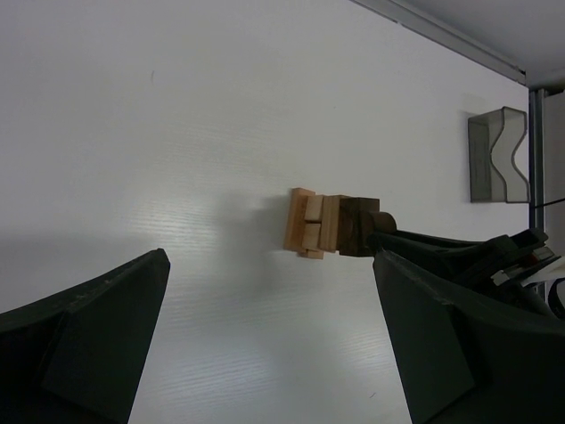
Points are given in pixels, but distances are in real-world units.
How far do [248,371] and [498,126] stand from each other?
1.802ft

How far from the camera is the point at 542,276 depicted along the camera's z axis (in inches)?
8.30

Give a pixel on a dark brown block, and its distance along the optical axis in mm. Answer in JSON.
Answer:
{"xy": [356, 226], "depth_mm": 349}

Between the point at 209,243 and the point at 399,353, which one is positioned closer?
the point at 399,353

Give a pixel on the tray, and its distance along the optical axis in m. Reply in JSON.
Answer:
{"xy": [498, 155], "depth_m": 0.640}

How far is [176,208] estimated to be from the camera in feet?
1.17

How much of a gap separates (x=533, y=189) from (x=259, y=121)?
0.83 meters

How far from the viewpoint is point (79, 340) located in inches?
3.37

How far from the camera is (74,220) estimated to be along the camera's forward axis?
12.17 inches

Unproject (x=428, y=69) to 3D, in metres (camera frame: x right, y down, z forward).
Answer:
(0.238, -0.234, 0.567)

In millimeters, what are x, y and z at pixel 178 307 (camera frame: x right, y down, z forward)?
(-105, 97, 354)

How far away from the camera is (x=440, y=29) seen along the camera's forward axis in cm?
59.3

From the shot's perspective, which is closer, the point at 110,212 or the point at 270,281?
the point at 110,212

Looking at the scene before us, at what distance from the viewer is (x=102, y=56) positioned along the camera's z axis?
32.4 centimetres

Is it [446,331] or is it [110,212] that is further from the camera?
[110,212]

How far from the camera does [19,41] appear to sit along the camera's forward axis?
0.961 feet

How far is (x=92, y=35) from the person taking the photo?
1.051ft

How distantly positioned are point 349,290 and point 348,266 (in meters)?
0.03

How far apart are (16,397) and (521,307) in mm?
239
